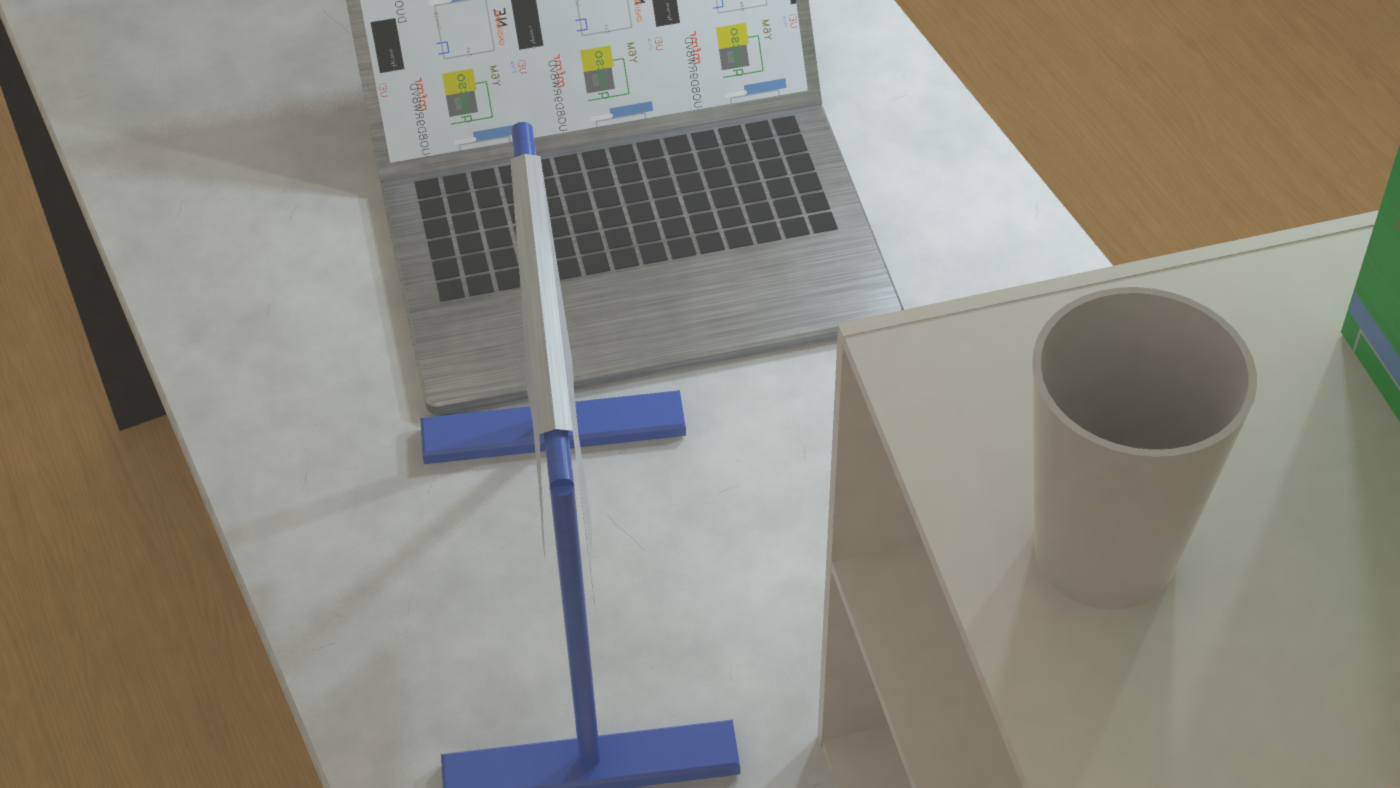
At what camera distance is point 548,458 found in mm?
1017

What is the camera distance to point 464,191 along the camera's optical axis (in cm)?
147.5

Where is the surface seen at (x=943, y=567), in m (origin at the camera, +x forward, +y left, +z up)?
(0.873, -0.096, -0.068)

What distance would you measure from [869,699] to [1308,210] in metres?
1.43

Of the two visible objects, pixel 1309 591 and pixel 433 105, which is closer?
pixel 1309 591

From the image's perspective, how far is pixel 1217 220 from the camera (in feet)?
7.99

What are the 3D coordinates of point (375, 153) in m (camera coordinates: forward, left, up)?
(1.479, 0.217, 0.161)

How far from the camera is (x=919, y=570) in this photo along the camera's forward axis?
1075 mm

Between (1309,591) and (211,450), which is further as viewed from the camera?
(211,450)

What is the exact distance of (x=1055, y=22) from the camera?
8.699 ft

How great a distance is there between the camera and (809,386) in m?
1.38

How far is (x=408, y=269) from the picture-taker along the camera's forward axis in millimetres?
1430

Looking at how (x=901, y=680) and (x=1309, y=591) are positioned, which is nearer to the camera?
(x=1309, y=591)

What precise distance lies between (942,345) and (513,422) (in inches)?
17.99

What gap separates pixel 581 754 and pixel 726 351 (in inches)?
12.09

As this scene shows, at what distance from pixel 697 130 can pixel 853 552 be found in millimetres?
509

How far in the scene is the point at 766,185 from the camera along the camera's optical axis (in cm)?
147.5
